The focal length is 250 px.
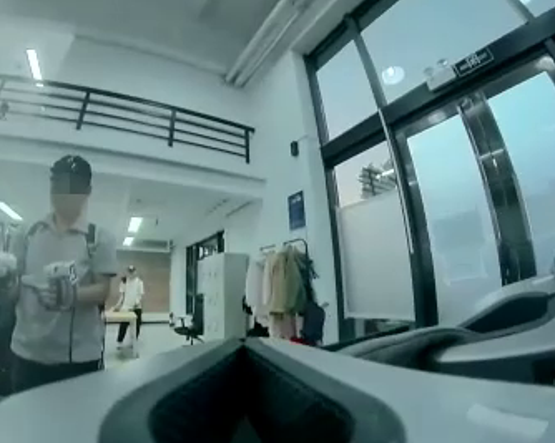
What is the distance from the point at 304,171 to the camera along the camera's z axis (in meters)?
2.85

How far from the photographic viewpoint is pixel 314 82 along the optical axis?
3.20 meters

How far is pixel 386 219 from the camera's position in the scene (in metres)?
2.32

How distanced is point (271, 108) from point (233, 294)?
273.7 centimetres

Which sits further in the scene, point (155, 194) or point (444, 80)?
point (155, 194)

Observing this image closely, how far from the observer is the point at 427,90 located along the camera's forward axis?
1.91 m

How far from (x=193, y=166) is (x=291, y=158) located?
1.22 m

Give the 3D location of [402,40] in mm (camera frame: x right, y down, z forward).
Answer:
(1355, -1839, 2153)

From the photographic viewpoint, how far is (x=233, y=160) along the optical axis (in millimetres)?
3594

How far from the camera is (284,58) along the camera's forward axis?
326.0cm

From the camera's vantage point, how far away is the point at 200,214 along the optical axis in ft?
14.45

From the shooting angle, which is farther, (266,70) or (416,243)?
(266,70)

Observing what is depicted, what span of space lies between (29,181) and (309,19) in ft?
13.77

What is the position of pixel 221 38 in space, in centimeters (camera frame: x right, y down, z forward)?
(-89.3, -325.0, 372.8)

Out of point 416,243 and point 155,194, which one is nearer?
point 416,243

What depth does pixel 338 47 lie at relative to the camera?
2.92 metres

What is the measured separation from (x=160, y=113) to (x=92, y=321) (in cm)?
304.4
